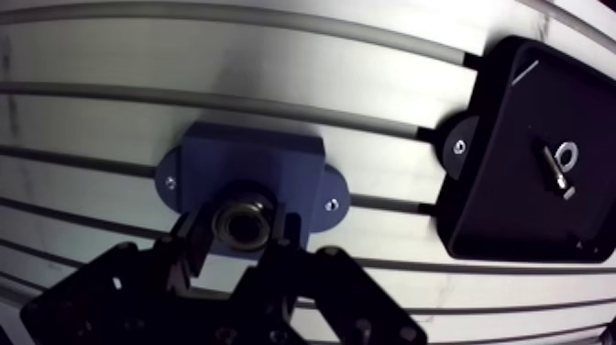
| straight-line distance the black tray seen at (496,202) to the bearing seen at (240,222) | 172 mm |
| d(the washer seen at (566,150), the surface at (414,88)) | 128 mm |
| distance between the surface at (16,265) and the surface at (87,125) | 197 mm |
